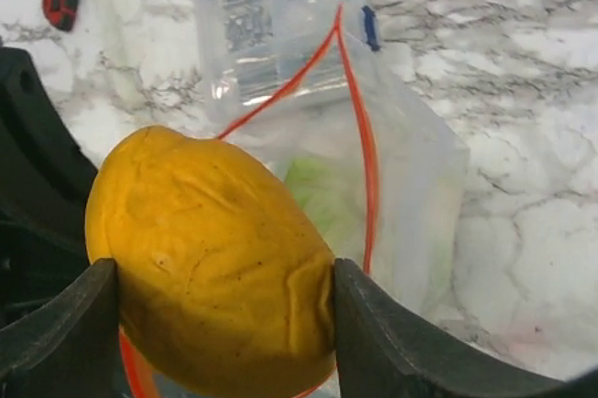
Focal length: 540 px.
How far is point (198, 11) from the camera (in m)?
0.48
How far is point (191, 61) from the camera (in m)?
0.49
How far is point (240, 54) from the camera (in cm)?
45.9
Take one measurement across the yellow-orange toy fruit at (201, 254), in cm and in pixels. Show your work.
True span ~ 8.5 cm
Opposite edges: (121, 143), (299, 391)
Span in pixels = sqrt((299 - 121)**2 + (391 - 143)**2) = 305 px
